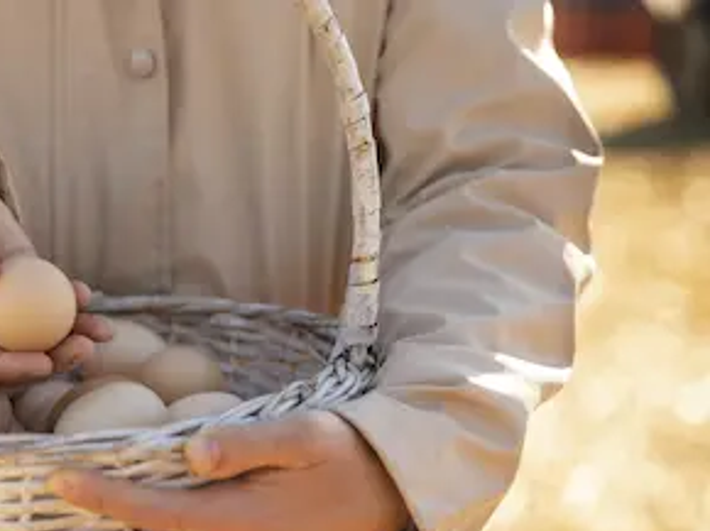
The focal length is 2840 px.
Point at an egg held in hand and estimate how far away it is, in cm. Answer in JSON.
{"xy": [28, 307], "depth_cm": 145.1}
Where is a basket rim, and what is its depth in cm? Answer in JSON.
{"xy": [28, 441], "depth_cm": 133.0}
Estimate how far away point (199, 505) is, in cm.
133.7
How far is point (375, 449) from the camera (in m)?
1.385
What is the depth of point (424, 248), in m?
1.537
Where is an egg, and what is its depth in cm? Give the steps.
Position in the image: (113, 409)
Edges: (59, 419), (162, 402)
Size in the image = sqrt((162 - 59)**2 + (419 - 402)**2) = 104 px
Physical size ~ 5.4 cm
Distance from the camera = focal length * physical size / size in the image = 2840 * 5.4 / 104 = 147.5 cm
